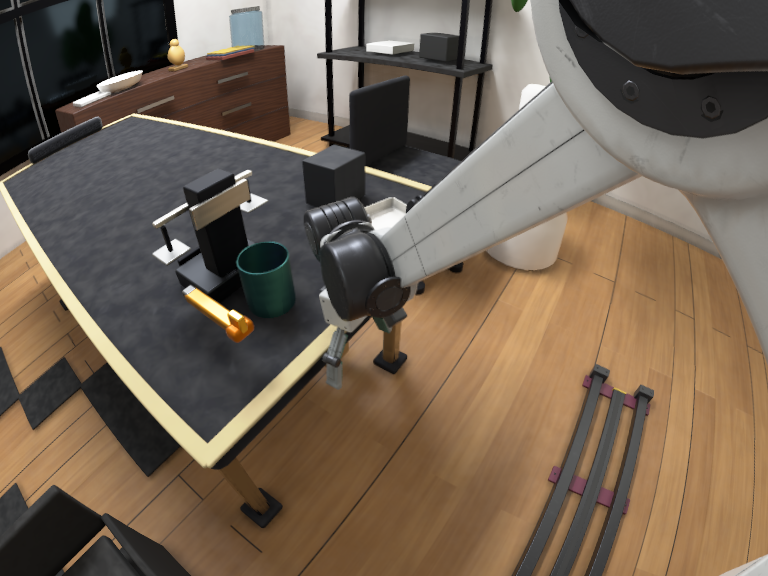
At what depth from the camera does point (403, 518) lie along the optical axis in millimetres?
1057

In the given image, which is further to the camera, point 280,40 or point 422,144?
point 280,40

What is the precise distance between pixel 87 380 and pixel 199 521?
81.8cm

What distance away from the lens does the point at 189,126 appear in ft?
4.82

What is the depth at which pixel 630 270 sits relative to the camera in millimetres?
1986

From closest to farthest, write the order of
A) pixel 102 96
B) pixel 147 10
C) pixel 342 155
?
1. pixel 342 155
2. pixel 102 96
3. pixel 147 10

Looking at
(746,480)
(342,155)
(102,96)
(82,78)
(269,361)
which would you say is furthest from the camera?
(82,78)

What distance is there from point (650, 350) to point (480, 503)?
43.48 inches

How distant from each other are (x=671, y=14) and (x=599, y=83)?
4.7 centimetres

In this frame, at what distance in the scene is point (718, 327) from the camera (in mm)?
1648

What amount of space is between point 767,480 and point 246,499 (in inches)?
78.48

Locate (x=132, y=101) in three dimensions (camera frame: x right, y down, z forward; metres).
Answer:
(-1.562, -1.158, 1.951)

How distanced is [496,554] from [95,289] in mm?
1263

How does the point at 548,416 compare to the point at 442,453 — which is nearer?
the point at 442,453

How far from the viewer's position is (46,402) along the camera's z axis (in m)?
1.21

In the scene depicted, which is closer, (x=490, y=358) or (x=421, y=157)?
(x=490, y=358)

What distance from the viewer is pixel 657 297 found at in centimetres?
182.0

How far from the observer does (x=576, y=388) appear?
4.628ft

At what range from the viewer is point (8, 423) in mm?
1110

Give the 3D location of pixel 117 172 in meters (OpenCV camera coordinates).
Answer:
(-0.956, -0.414, 1.171)

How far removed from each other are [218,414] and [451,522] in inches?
33.71

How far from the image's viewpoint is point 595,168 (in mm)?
170

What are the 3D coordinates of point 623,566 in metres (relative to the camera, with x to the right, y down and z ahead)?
(0.751, 0.873, 0.877)
